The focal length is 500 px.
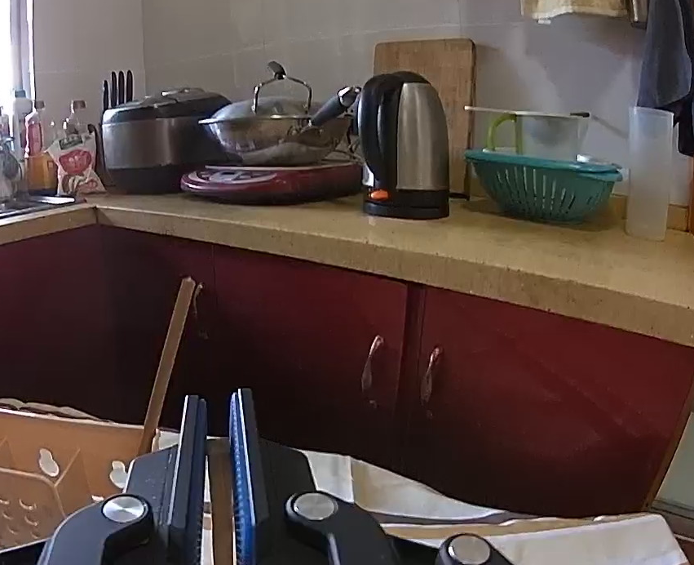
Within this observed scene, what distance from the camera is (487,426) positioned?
0.611m

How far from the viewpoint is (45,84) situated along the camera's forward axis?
1.297 meters

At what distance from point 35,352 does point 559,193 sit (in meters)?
1.032

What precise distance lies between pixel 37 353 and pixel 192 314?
0.369 metres

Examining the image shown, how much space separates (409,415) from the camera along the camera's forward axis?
659 mm

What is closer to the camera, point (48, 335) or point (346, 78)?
point (48, 335)

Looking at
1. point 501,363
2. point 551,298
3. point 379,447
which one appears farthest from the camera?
point 379,447

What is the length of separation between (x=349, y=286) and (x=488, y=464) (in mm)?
303

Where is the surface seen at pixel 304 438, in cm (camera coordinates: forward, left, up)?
(76.7, 6.0, -24.7)

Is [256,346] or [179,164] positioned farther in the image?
[179,164]

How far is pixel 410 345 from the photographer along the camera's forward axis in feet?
2.086

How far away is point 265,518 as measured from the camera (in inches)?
3.11

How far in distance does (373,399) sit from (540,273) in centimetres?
29.0

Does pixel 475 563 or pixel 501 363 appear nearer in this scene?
pixel 475 563

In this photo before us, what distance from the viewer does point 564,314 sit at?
51.4cm

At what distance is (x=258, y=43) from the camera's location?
132.5 cm

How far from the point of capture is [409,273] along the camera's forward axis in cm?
59.9

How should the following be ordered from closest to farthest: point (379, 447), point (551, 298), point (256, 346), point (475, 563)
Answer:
1. point (475, 563)
2. point (551, 298)
3. point (379, 447)
4. point (256, 346)

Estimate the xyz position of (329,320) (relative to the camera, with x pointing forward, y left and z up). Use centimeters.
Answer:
(68.7, 2.3, -5.2)

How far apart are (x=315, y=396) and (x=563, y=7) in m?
0.839

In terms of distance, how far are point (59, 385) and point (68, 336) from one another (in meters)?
0.114

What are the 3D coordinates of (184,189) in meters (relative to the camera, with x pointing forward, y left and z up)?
(0.989, 0.332, 0.195)

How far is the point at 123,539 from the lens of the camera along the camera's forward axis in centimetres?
6.6
